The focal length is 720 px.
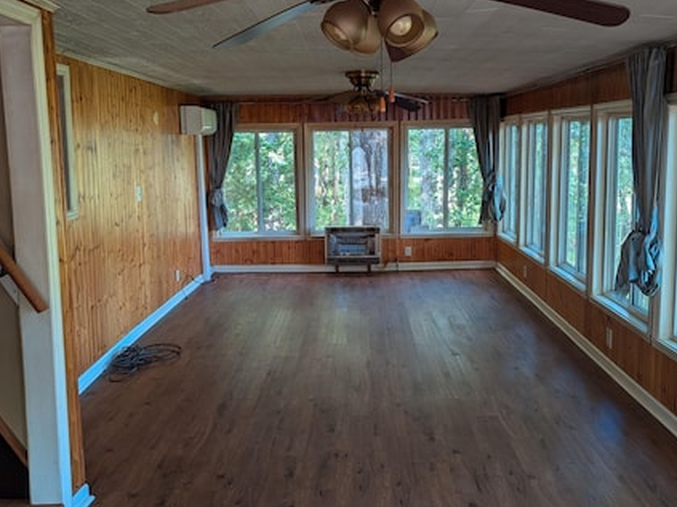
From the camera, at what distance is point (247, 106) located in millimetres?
9405

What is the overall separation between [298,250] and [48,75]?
21.9ft

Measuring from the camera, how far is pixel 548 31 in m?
3.89

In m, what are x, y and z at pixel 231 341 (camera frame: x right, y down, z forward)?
(-0.95, 0.78, 6.39)

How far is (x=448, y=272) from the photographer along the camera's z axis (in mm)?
9513

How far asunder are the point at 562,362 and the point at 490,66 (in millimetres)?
2368

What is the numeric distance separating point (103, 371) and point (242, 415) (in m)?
1.49

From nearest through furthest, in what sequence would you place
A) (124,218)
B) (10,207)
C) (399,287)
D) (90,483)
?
1. (10,207)
2. (90,483)
3. (124,218)
4. (399,287)

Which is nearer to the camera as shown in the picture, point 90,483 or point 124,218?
point 90,483

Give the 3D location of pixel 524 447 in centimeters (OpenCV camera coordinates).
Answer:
(105, 110, 410)

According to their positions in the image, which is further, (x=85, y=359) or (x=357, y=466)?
(x=85, y=359)

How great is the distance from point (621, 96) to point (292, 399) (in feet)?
10.3

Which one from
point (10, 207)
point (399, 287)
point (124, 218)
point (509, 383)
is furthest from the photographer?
point (399, 287)

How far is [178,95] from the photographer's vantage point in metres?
8.07

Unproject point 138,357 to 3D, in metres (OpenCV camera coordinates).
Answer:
(-1.62, 0.84, 5.83)

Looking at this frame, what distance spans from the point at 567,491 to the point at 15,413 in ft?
8.72

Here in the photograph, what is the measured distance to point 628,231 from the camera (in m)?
5.42

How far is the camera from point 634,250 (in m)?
4.51

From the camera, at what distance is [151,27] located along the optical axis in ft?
12.4

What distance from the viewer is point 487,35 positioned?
4.03 metres

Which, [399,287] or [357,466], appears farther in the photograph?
[399,287]

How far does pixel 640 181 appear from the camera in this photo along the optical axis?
4.50 meters

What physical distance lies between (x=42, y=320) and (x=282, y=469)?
149 centimetres
